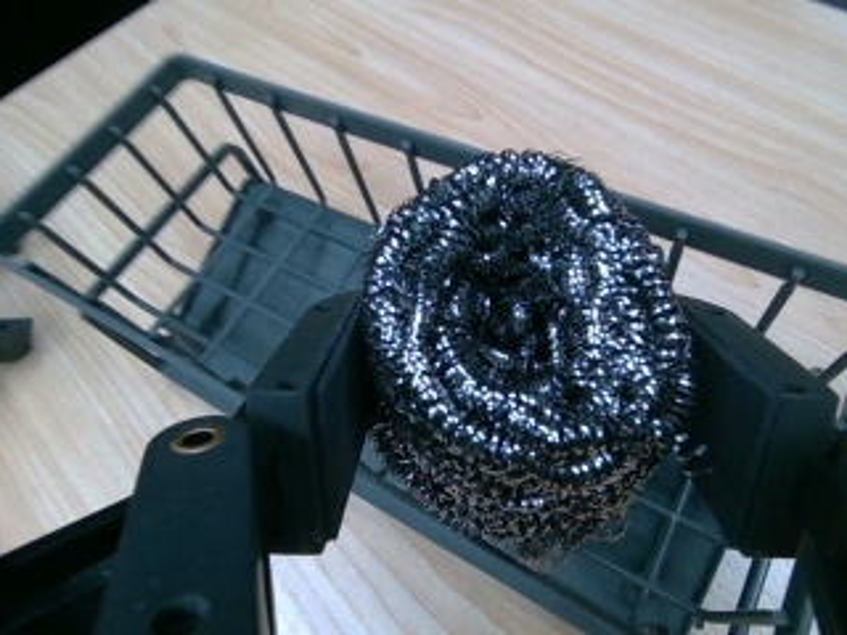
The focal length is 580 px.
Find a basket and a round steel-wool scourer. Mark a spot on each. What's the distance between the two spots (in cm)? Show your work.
Basket: at (223, 149), depth ≈ 23.6 cm
Round steel-wool scourer: at (525, 324), depth ≈ 8.7 cm
Difference across the image ≈ 13.0 cm
Depth difference = 23.6 − 8.7 = 14.9 cm
Straight-line distance = √(difference across the image² + depth difference²) = √(13.0² + 14.9²) = 19.8 cm
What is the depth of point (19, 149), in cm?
35.1
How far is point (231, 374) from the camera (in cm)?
23.3
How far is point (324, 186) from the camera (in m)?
0.301
